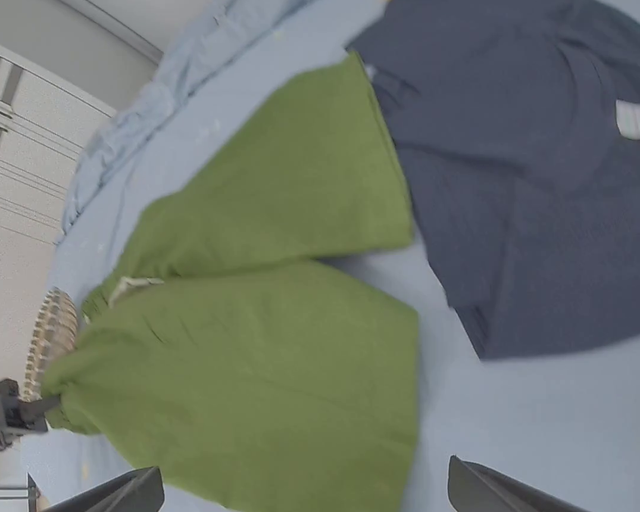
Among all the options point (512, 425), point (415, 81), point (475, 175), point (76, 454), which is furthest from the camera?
point (76, 454)

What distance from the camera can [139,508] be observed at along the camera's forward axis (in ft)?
0.19

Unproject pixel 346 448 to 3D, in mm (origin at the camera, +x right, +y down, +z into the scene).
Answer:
(17, 111, 157)

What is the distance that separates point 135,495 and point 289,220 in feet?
0.66

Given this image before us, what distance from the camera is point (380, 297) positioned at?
18.0 centimetres

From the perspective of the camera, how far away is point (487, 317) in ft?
0.51

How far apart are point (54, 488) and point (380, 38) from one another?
3.266 ft

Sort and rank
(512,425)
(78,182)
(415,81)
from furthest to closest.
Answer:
(78,182) > (415,81) > (512,425)

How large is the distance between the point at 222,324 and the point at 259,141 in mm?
199

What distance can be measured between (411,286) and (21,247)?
9.528 ft

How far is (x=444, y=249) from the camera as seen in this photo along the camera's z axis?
0.19 metres

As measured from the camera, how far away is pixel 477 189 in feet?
0.62

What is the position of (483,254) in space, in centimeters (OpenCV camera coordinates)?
(9.5, -0.4, 17.0)

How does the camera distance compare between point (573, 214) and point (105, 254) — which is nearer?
point (573, 214)

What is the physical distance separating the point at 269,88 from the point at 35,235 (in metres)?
2.43

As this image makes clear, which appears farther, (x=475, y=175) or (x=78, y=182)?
(x=78, y=182)

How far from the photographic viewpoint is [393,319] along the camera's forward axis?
167 millimetres

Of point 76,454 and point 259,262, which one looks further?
point 76,454

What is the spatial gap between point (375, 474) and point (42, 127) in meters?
1.83

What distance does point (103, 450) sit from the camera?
0.33m

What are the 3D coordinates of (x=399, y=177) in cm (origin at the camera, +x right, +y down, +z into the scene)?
(5.8, -5.8, 22.4)

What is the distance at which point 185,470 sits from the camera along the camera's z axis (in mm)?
222

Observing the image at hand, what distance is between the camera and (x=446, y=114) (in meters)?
0.23
